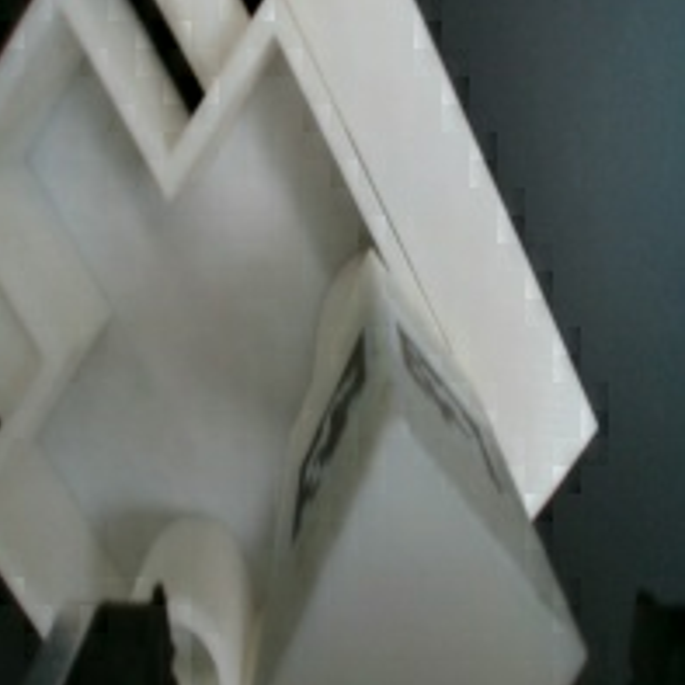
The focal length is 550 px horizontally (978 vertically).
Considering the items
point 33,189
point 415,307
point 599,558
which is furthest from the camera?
point 599,558

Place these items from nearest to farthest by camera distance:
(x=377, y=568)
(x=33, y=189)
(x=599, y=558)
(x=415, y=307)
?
(x=377, y=568), (x=415, y=307), (x=33, y=189), (x=599, y=558)

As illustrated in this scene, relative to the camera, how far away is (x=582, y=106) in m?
0.148

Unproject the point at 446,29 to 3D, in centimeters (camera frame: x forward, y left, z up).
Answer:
(14.5, -2.8, 4.7)

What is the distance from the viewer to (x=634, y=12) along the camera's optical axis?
0.144m

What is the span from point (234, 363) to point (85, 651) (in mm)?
86

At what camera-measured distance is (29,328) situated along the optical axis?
0.419ft

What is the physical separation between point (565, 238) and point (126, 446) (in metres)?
0.128

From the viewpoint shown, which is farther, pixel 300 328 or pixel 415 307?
pixel 300 328

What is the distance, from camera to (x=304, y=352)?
15.5cm

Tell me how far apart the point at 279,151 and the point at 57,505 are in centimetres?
8.2

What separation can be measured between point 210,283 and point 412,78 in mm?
66

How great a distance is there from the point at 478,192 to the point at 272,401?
68 millimetres

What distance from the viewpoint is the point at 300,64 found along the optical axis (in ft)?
0.386

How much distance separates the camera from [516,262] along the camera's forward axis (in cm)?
12.4

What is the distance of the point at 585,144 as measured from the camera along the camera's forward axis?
0.149m

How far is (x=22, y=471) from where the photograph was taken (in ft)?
0.489

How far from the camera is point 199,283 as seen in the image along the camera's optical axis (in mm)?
152

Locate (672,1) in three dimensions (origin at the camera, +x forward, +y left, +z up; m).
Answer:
(0.144, -0.088, 0.051)

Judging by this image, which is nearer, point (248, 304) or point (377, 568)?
point (377, 568)

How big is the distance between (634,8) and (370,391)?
113 mm

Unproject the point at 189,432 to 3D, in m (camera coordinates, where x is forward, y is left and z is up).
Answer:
(0.158, 0.044, -0.015)
